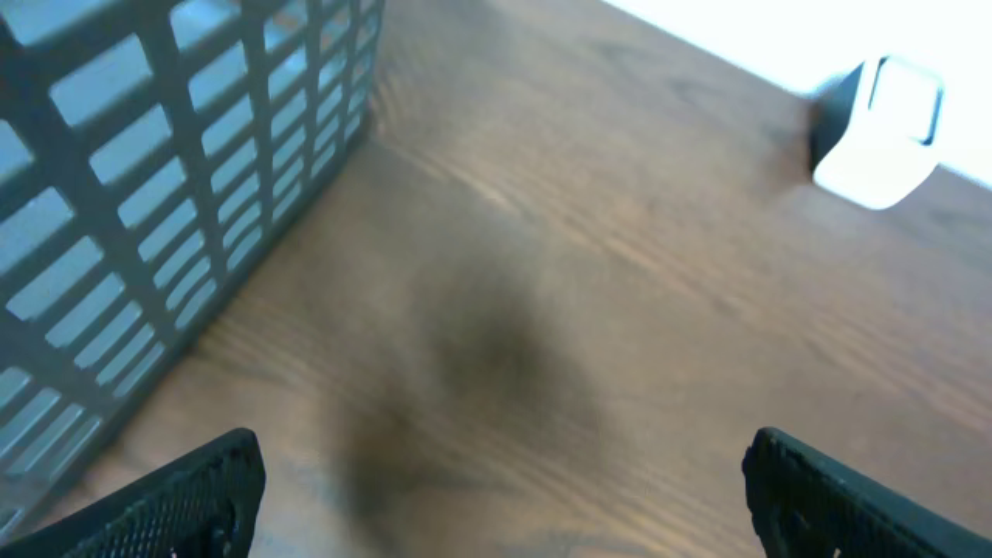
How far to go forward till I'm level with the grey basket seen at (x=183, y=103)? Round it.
about 0.09m
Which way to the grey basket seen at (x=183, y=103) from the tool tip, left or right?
left
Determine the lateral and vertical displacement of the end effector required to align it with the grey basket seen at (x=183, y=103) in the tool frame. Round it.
left by 0.10m, then up by 0.05m
